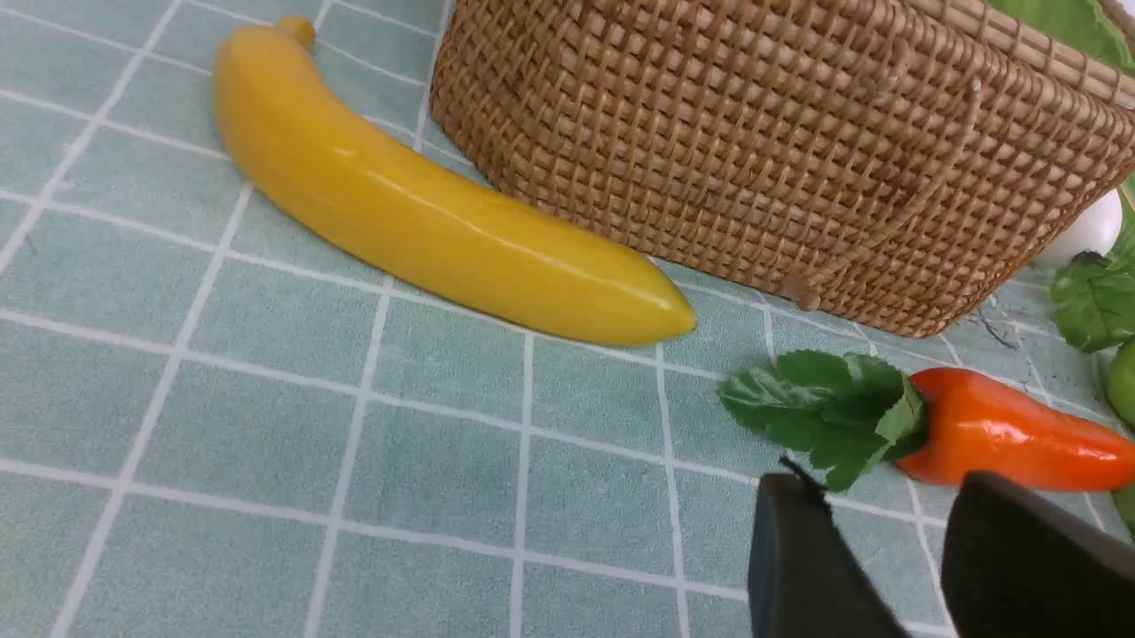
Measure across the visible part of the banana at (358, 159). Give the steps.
Physical size ≈ 17.1 cm
Endpoints: (216, 60), (622, 345)
Size in pixels = √((622 − 216)² + (345 − 60)²) = 496 px
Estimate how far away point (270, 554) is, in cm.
19.7
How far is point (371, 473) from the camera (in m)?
0.223
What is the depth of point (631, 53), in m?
0.249
